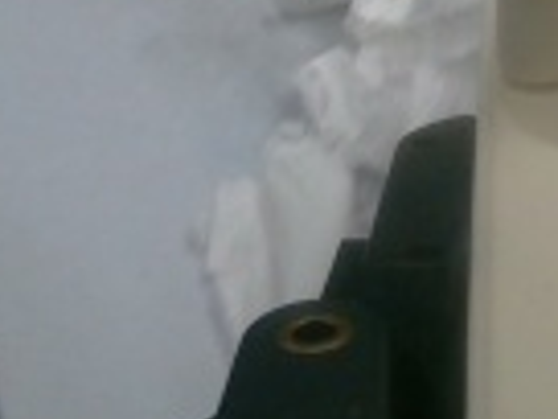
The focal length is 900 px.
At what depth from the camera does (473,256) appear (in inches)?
3.28

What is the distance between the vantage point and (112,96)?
10.19 inches

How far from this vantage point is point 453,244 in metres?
0.082

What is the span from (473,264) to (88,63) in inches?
8.07

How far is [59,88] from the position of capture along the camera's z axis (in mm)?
265

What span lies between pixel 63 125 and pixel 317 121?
6.6cm

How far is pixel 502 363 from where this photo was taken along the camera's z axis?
77 millimetres

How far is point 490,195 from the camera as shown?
9.1cm

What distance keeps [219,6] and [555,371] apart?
0.725 ft

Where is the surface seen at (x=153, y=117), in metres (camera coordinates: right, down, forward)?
(-0.031, -0.025, 0.251)

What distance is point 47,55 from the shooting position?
275 millimetres

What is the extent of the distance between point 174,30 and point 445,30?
0.079m

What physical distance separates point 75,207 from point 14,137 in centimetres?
3.3

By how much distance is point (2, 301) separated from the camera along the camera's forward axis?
0.220m

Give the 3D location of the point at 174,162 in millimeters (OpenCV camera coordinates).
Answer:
(-25, -12, 239)

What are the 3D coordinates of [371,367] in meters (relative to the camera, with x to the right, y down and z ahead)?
(0.007, 0.012, 0.068)

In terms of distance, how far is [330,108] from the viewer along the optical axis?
0.242 meters

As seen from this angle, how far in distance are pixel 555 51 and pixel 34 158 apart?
0.178 m
